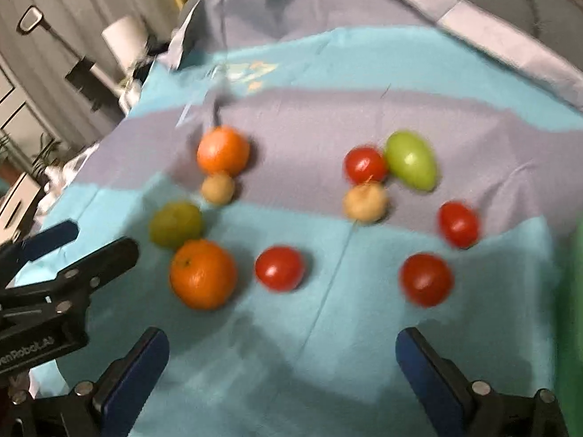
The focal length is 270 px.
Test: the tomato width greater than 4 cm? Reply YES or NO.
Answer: NO
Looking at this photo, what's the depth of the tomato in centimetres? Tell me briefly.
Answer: It's 14.6 cm away.
